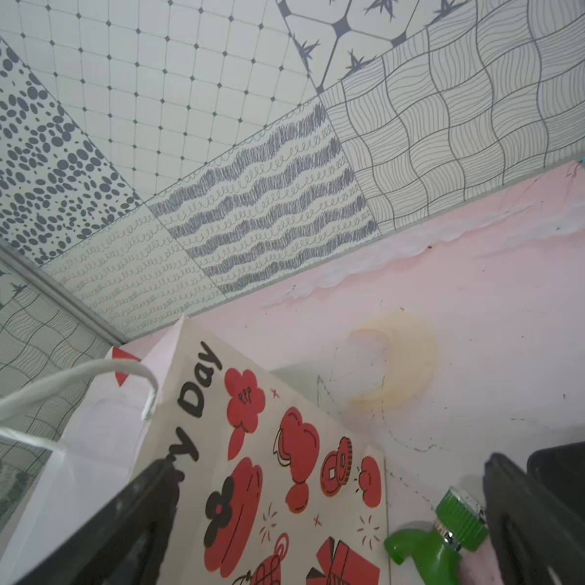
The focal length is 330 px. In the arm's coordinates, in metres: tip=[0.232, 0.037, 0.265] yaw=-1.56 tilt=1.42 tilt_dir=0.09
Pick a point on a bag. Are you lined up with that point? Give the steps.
Bag: pixel (282, 510)
Spot straight below the gripper: below the image
Error right in the image ≈ -0.097 m
Error up in the image ≈ 0.049 m
Image right, in the arm's axes = (cos(yaw), sin(yaw)) = (cos(-1.56), sin(-1.56)) = (0.011, -1.000)
Image up, in the arm's axes = (-sin(yaw), cos(yaw)) = (1.000, 0.011)
Move = error right × image right + error up × image up = -0.097 × (0.011, -1.000) + 0.049 × (1.000, 0.011) = (0.048, 0.098) m
Goal = tip + move = (0.232, 0.037) + (0.048, 0.098) = (0.280, 0.135) m
Distance to move = √(0.048² + 0.098²) = 0.109 m
Lined up (within 0.02 m)? 0.109 ≥ 0.02, so no
